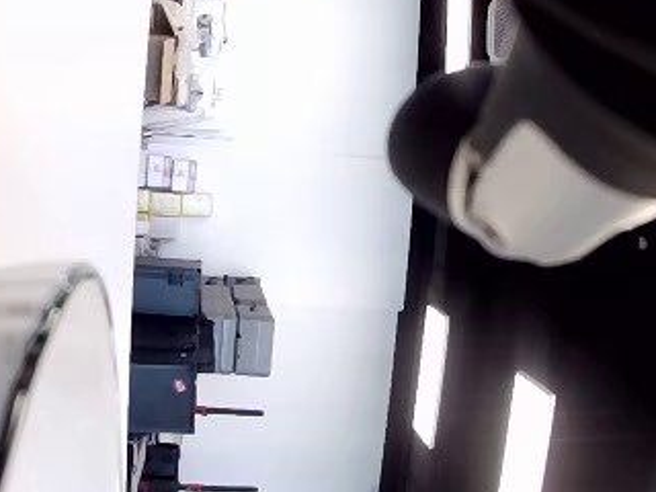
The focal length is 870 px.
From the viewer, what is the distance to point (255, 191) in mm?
3600

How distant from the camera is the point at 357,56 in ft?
11.263

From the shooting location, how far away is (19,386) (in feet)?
0.224

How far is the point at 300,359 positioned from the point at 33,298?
3709 millimetres

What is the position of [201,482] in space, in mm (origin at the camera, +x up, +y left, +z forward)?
(-1131, 585, 3948)

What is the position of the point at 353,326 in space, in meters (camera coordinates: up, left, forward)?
(-0.350, -0.112, 3.716)

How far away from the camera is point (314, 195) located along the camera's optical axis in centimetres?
360.6

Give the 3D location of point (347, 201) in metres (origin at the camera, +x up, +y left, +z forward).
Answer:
(0.183, -0.082, 3.609)

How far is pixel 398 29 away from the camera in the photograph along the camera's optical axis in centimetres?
339.1

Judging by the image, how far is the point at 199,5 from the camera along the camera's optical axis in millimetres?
3330

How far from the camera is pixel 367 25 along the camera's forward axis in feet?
11.143

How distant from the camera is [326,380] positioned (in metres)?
3.784

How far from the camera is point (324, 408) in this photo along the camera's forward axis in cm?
382.3
